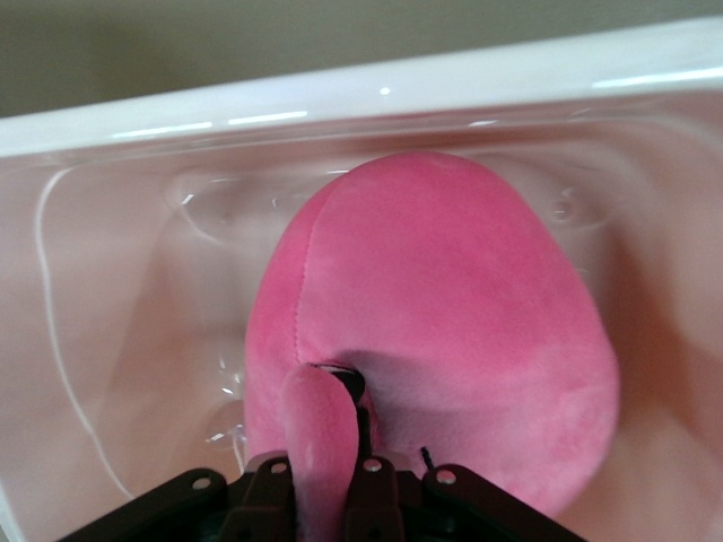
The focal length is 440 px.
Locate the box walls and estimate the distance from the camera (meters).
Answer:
[102, 338], 0.256 meters

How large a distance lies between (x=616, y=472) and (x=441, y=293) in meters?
0.188

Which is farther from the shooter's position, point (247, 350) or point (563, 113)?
point (563, 113)

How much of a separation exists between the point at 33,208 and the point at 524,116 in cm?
23.4

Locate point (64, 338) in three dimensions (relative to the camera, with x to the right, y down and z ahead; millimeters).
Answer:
(-163, 36, 236)

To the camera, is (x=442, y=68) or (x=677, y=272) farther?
(x=677, y=272)

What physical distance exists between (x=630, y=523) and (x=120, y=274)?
0.339 m

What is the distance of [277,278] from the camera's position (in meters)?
0.175

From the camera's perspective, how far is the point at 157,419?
290 mm

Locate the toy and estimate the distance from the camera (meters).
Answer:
[452,338], 0.161 meters

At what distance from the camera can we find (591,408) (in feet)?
0.568

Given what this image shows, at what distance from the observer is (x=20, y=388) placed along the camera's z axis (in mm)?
217

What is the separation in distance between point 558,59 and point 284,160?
18.9cm

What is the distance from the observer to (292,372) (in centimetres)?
13.5

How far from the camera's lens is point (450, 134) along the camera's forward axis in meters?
0.236

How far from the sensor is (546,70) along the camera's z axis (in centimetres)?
9.2

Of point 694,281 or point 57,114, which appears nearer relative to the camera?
point 57,114

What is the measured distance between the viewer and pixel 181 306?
11.63 inches

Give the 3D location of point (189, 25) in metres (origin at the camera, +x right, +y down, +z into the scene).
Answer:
(-0.100, -0.142, 0.248)
